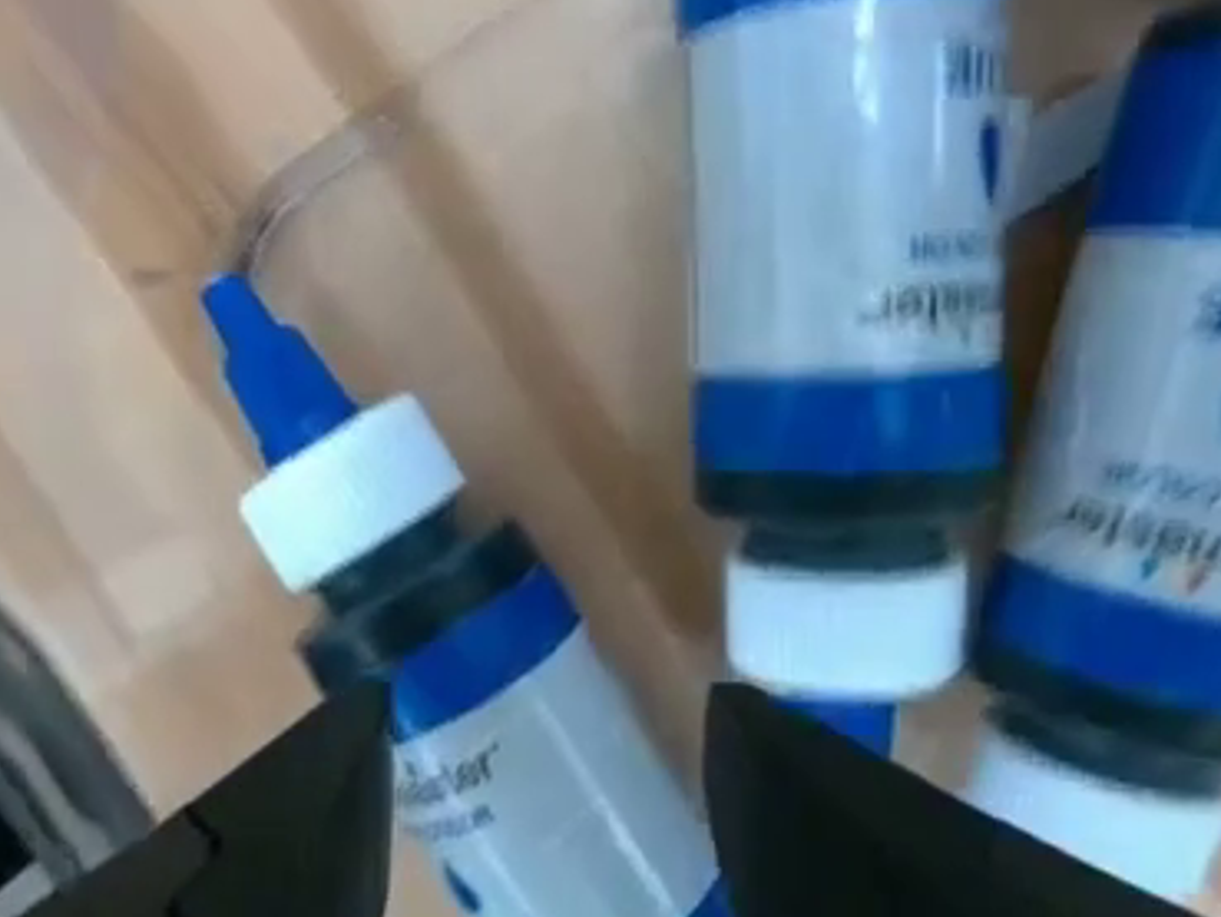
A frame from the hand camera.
Input: If a gripper meant to grasp the rightmost of the blue-capped bottle located at x=842, y=28 or the white cap located at x=352, y=491 in the image slipped onto the other one, which did it end up grasping?
Output: The white cap.
Input: Tap the white cap located at x=352, y=491 on its right side, camera view. Does the white cap located at x=352, y=491 end up closer or farther, relative to the blue-capped bottle located at x=842, y=28?
Output: Farther.
